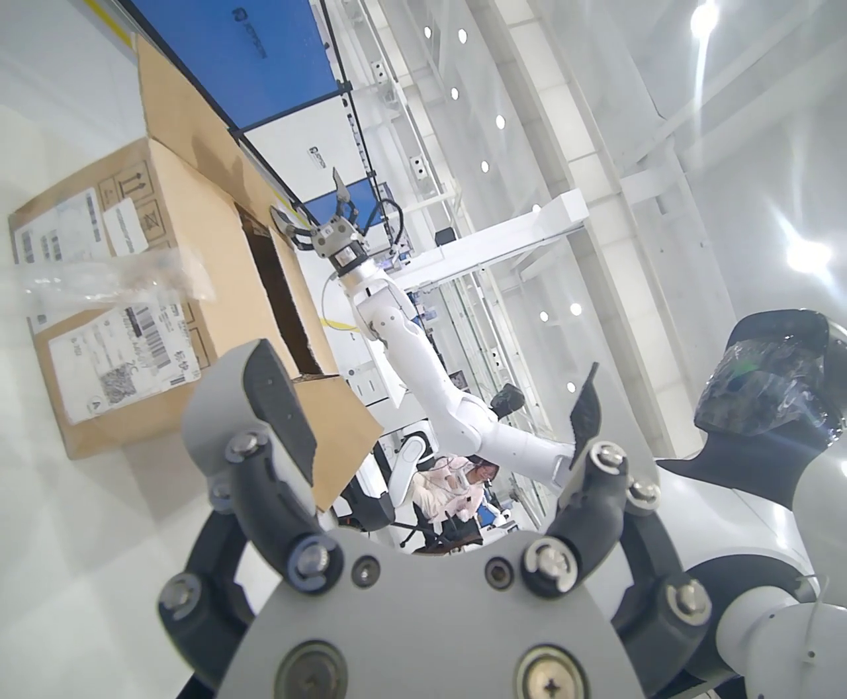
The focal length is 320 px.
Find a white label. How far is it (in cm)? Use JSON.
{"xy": [133, 353], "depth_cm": 23.2}
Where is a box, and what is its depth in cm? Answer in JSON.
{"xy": [183, 188], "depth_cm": 25.9}
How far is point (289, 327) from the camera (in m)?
0.431
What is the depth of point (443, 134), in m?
5.876
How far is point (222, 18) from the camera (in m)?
1.737
